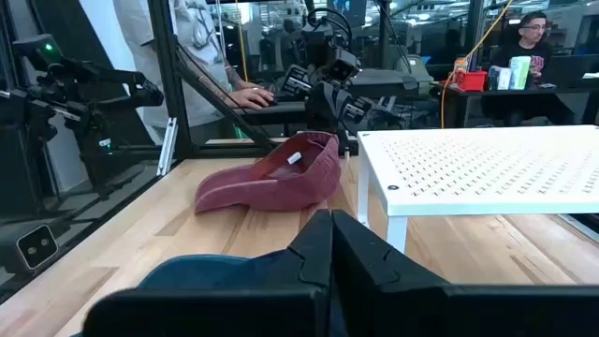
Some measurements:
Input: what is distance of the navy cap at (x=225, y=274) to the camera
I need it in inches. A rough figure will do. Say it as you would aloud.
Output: thirteen inches
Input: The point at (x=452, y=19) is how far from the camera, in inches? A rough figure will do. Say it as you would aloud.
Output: one hundred thirty-seven inches
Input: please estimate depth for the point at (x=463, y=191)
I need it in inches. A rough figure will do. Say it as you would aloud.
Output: ten inches
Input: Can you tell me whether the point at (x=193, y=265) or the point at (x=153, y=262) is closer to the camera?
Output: the point at (x=193, y=265)
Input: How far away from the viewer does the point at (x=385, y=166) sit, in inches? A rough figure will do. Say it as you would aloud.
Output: twelve inches
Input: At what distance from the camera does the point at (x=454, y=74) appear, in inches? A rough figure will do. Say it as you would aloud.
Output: ninety-eight inches
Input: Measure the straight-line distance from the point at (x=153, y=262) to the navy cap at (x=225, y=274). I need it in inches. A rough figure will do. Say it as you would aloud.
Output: five inches
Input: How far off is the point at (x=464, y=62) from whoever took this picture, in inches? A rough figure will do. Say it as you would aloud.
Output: ninety-four inches
